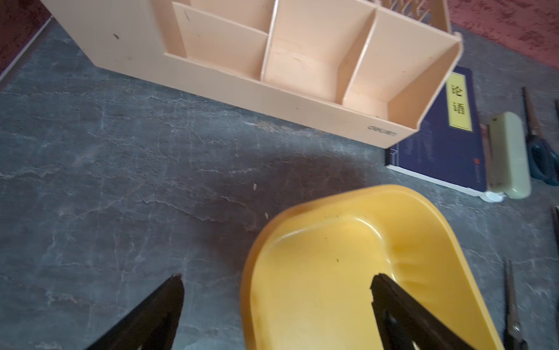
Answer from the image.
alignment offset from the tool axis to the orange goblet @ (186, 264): not visible
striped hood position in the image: no striped hood in view
tall beige file organizer pixel: (302, 60)
